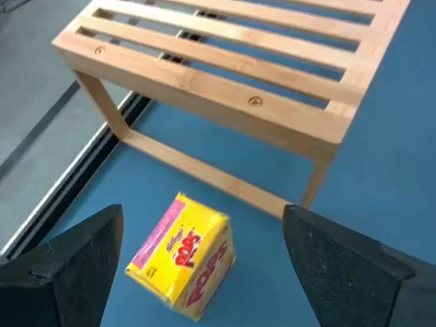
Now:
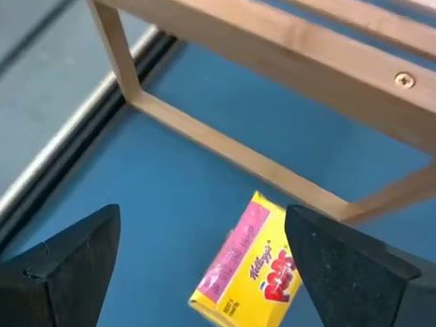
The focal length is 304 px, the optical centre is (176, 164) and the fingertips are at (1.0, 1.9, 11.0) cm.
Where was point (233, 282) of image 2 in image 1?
[154, 254]
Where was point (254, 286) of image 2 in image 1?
[168, 256]
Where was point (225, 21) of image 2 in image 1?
[142, 76]
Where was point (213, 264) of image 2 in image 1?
[144, 244]
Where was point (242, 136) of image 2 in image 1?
[210, 158]
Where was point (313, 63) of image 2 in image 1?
[196, 97]
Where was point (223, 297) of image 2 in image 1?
[146, 265]
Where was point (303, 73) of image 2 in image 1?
[197, 104]
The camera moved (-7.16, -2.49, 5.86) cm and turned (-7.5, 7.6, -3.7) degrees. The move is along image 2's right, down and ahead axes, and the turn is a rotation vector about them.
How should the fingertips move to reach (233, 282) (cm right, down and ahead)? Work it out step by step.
In image 1: (154, 254)
Lens distortion: small
With the camera's turn undone = (154, 254) rotated by (7.5, -7.6, 3.7) degrees = (110, 211)
Disparity in x = 110 - 233 = -123 px
Pixels from centre = 110 - 176 = -66 px
Depth = (focal length × move right - pixels from centre × move ahead) / disparity = (304 × (-7.16) - (-66) × 5.86) / (-123) = (-2176.64 - (-386.76)) / (-123) = -1789.88 / (-123) = 14.6 cm
Right of the camera = (x - centre x) × depth / focal length = (233 - 176) × 14.6 / 304 = 2.7 cm
Down from the camera = (y - centre y) × depth / focal length = (282 - 164) × 14.6 / 304 = 5.7 cm
Offset = (right, down, depth) - fingertips = (2.7, 5.7, 14.6) - (1.0, 1.9, 11.0) = (1.7, 3.8, 3.6) cm
If I closed now, would that point be between the fingertips? no
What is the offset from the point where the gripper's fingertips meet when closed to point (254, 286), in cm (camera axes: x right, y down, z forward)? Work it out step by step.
In image 1: (168, 256)
Lens distortion: small
With the camera's turn undone = (168, 256) rotated by (7.5, -7.6, 3.7) degrees = (124, 213)
Disparity in x = 124 - 254 = -130 px
Pixels from centre = 124 - 176 = -52 px
Depth = (focal length × move right - pixels from centre × move ahead) / disparity = (304 × (-7.16) - (-52) × 5.86) / (-130) = (-2176.64 - (-304.72)) / (-130) = -1871.92 / (-130) = 14.4 cm
Right of the camera = (x - centre x) × depth / focal length = (254 - 176) × 14.4 / 304 = 3.7 cm
Down from the camera = (y - centre y) × depth / focal length = (286 - 164) × 14.4 / 304 = 5.8 cm
Offset = (right, down, depth) - fingertips = (3.7, 5.8, 14.4) - (1.0, 1.9, 11.0) = (2.7, 3.9, 3.4) cm
If I closed now, would that point be between the fingertips? no
